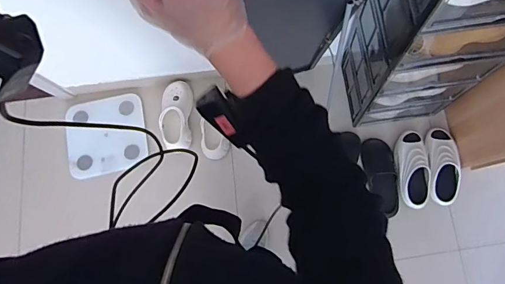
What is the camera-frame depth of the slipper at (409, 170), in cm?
139.8
